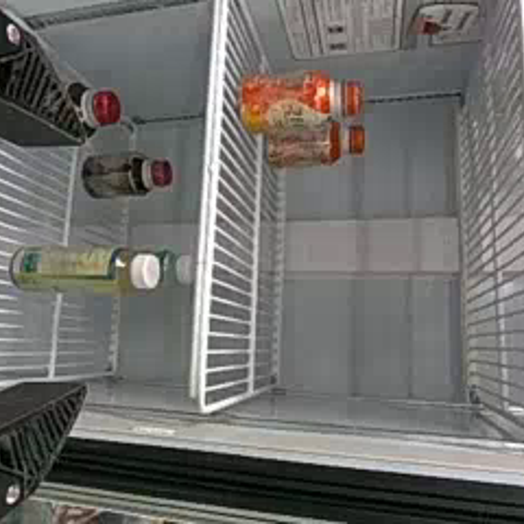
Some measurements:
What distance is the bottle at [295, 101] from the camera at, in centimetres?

Around 50.5 centimetres.

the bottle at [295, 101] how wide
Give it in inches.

Around 2.2 inches.

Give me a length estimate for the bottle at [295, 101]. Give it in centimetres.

Around 13.1 centimetres.

